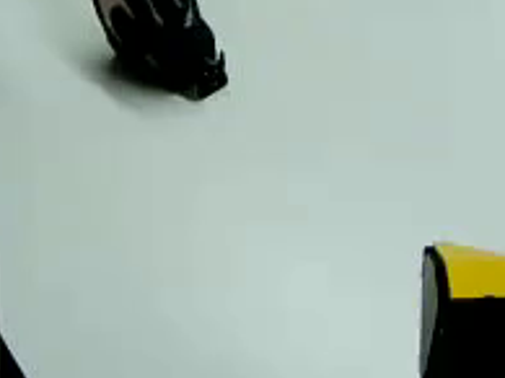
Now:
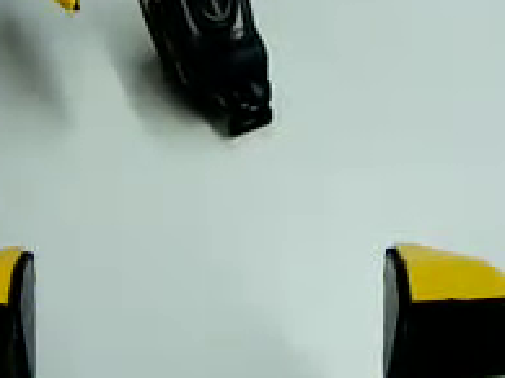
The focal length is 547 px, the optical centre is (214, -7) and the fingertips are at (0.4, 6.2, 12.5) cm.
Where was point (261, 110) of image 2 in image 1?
[220, 75]
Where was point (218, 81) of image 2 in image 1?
[183, 60]
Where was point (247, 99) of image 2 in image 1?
[207, 69]
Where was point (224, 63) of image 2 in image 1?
[185, 45]
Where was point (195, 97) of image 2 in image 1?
[163, 77]
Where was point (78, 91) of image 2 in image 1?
[58, 93]
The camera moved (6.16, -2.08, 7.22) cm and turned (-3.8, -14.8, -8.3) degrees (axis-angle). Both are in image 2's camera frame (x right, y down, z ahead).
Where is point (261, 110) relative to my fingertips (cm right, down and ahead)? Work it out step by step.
Match in image 1: (220, 75)
Lens distortion: small
With the camera's turn undone = (220, 75) rotated by (3.8, 14.8, 8.3) degrees = (354, 51)
Disparity in x = 354 - 261 = 93 px
Pixels from centre = 354 - 214 = 140 px
Depth = (focal length * move right - pixels from centre * move ahead) / disparity = (547 * 6.16 - 140 * 7.22) / 93 = (3369.52 - 1010.8) / 93 = 2358.72 / 93 = 25.4 cm
Right of the camera: about 2.2 cm
Down from the camera: about 5.6 cm
From the fingertips = (right, down, depth) - fingertips = (2.2, 5.6, 25.4) - (0.4, 6.2, 12.5) = (1.8, -0.6, 12.9) cm
Between the fingers? no
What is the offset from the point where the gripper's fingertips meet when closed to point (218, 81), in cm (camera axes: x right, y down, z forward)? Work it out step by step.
Match in image 1: (183, 60)
Lens distortion: small
With the camera's turn undone = (183, 60) rotated by (3.8, 14.8, 8.3) degrees = (318, 29)
Disparity in x = 318 - 218 = 100 px
Pixels from centre = 318 - 214 = 104 px
Depth = (focal length * move right - pixels from centre * move ahead) / disparity = (547 * 6.16 - 104 * 7.22) / 100 = (3369.52 - 750.88) / 100 = 2618.64 / 100 = 26.2 cm
Right of the camera = (x - centre x) * depth / focal length = (218 - 214) * 26.2 / 547 = 0.2 cm
Down from the camera = (y - centre y) * depth / focal length = (81 - (-7)) * 26.2 / 547 = 4.2 cm
From the fingertips = (right, down, depth) - fingertips = (0.2, 4.2, 26.2) - (0.4, 6.2, 12.5) = (-0.2, -2.0, 13.7) cm
Between the fingers? no
